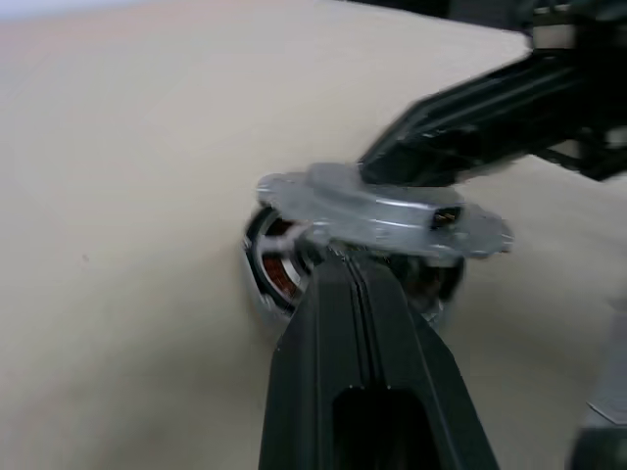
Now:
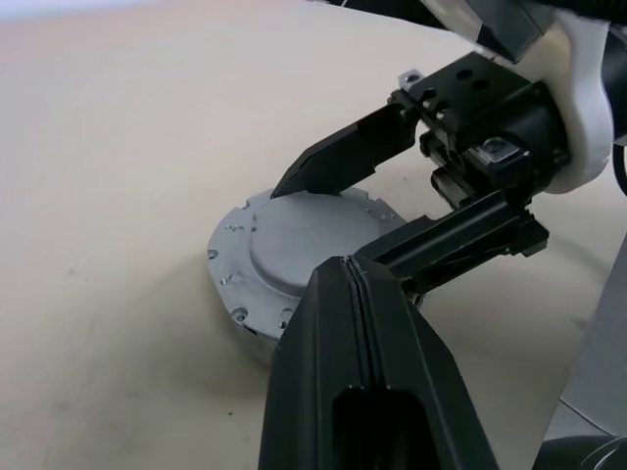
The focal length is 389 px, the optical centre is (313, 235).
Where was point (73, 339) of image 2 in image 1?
[53, 347]
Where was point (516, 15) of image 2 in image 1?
out of view
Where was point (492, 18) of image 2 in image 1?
out of view
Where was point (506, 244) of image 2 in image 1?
moved
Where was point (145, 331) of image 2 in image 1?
[136, 336]
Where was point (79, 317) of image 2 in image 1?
[61, 325]
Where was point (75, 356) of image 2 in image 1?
[55, 366]
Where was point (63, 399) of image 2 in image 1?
[38, 413]
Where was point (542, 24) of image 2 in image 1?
out of view
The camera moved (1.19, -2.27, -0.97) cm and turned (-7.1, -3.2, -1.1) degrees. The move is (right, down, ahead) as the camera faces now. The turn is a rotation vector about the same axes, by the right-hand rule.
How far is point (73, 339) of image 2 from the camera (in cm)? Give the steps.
In image 1: (53, 347)
Lens distortion: small
Without the rotation = (53, 347) rotated by (7.1, 3.2, 1.1) degrees = (88, 289)
Shift in y = 289 - 339 = -50 px
Pixels from centre = 289 - 235 = 54 px
Depth = (focal length * move down - pixels from centre * move ahead) / shift = (389 * (-2.27) - 54 * (-0.97)) / (-50) = (-883.03 - (-52.38)) / (-50) = -830.65 / (-50) = 16.6 cm
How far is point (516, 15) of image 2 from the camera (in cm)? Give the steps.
In image 1: out of view, so can't triangulate
Depth ≈ 9.6 cm
